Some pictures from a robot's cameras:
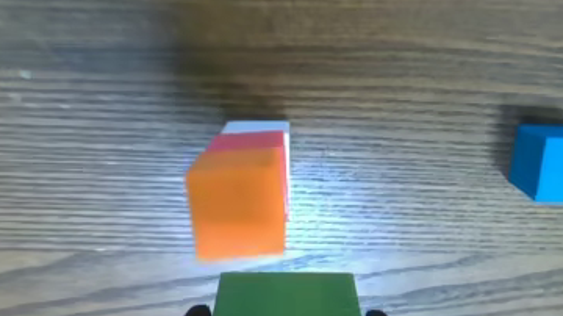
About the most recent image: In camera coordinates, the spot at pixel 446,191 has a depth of 22.2cm.
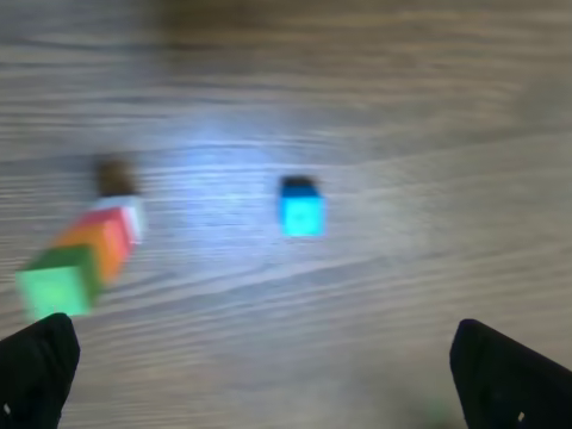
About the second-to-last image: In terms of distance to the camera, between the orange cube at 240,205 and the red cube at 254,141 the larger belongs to the red cube.
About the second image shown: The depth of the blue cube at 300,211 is 25.0cm.
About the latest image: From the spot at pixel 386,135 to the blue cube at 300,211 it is 7.9cm.
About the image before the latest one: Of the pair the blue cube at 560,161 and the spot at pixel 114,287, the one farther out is the spot at pixel 114,287.
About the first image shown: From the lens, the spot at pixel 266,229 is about 14.3cm away.
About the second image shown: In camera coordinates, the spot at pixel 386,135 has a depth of 26.7cm.
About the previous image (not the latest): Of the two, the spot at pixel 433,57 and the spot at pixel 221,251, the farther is the spot at pixel 433,57.
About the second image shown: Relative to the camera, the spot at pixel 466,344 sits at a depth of 9.5cm.
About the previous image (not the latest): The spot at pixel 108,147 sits 21.8cm from the camera.
